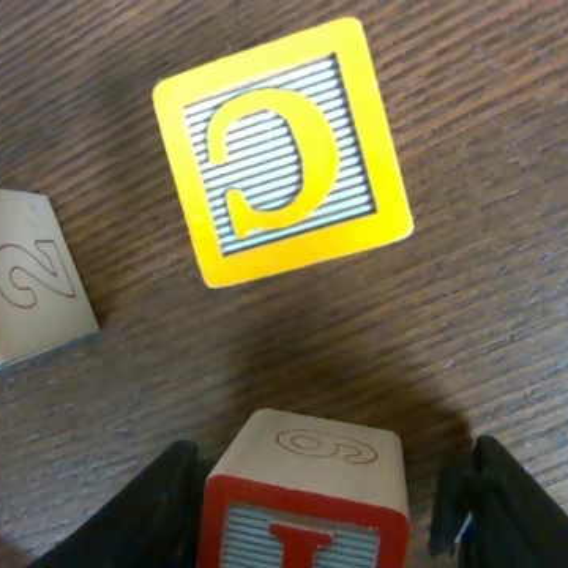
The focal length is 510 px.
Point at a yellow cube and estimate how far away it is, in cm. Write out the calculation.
Location: (270, 117)
Endpoints: (253, 48), (311, 262)
Apparent size = √((311 − 253)² + (262 − 48)²) = 222 px
Real size ≈ 3.1 cm
Distance from the camera = focal length × real size / apparent size = 510 × 3.1 / 222 = 7.1 cm
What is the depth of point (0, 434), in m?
0.116
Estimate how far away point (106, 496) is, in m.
0.114
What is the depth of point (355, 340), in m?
0.103
